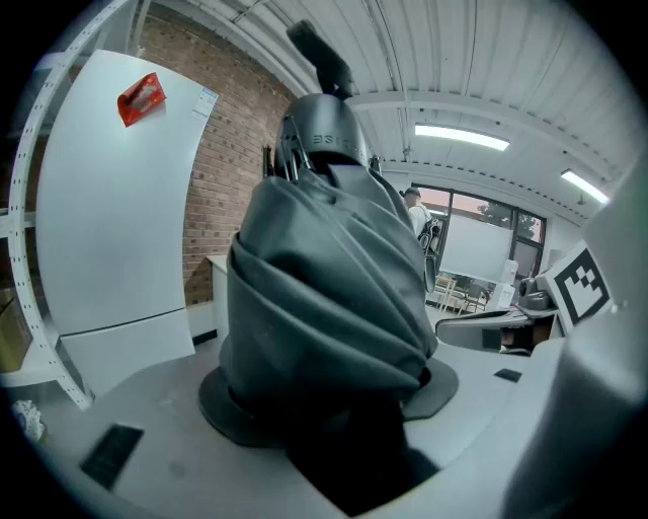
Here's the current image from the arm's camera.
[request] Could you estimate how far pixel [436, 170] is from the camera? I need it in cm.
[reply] approx. 259 cm
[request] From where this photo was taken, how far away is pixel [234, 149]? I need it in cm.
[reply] approx. 94 cm
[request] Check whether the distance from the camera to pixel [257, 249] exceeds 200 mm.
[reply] no
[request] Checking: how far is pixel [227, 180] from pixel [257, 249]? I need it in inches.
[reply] approx. 52 in
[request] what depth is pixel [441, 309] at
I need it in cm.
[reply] approx. 274 cm
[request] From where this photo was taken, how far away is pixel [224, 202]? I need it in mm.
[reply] approx. 1017 mm
